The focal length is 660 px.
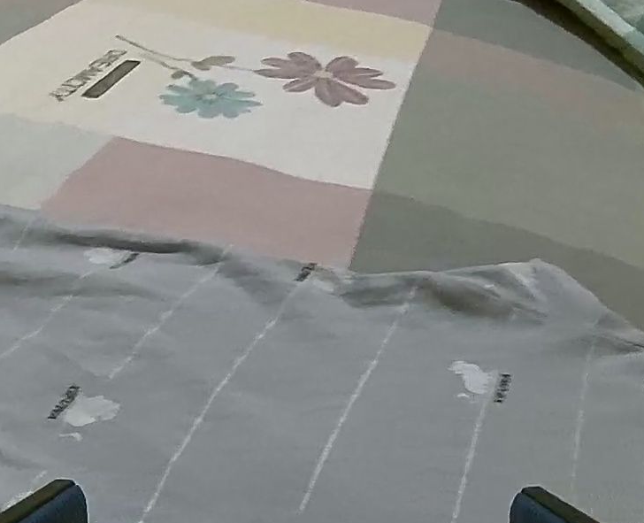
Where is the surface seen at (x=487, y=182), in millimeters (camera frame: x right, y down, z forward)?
(113, -55, 443)

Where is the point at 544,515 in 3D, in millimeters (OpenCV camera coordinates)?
(42, 46, 111)

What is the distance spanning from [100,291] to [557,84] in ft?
1.691

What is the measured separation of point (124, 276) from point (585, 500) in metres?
0.232

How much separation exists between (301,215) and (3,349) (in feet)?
0.597

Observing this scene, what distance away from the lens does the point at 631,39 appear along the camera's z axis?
688 millimetres

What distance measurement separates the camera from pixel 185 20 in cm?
60.2

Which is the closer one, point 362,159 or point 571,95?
point 362,159

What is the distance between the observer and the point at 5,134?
40.4 centimetres

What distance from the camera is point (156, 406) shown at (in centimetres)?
25.3

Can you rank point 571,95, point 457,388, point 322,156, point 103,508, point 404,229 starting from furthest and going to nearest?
point 571,95
point 322,156
point 404,229
point 457,388
point 103,508

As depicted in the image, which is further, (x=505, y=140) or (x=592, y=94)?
(x=592, y=94)

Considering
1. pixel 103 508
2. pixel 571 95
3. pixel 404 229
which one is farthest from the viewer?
pixel 571 95

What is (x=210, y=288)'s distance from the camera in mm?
308

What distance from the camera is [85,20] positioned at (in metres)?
0.576

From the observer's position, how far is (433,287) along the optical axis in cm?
32.3

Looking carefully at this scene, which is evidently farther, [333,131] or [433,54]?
[433,54]

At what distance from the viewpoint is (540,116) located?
0.552m

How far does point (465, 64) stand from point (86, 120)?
0.368 metres

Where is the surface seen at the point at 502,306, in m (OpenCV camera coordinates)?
(0.090, 0.021, 0.322)

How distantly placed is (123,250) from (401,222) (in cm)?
16.1

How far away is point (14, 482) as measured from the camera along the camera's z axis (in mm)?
216

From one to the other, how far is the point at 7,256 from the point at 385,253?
199mm
